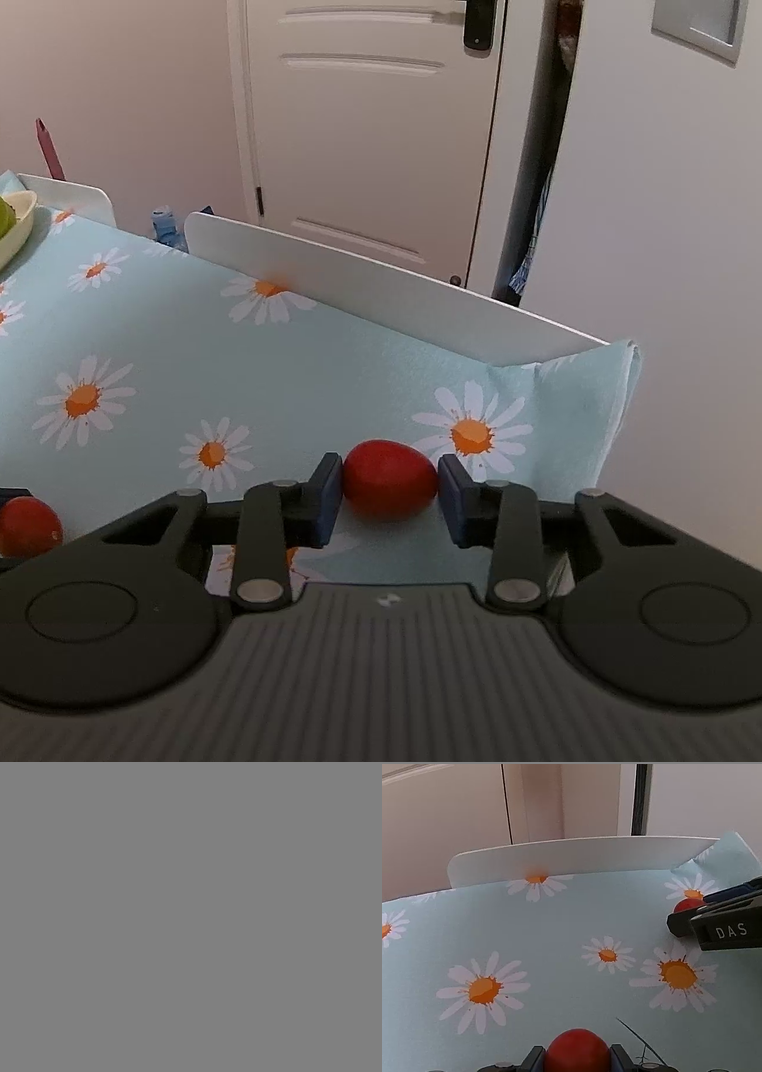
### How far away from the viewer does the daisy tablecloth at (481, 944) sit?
about 236 mm

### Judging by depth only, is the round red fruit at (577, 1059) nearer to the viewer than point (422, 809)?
yes

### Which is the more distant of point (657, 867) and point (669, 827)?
point (669, 827)

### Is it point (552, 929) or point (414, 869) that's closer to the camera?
point (552, 929)

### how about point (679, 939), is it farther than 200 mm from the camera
yes

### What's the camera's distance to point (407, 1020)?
about 183 mm

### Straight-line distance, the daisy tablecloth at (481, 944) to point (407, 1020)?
about 82 mm

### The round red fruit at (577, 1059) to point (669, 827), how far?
about 318 mm

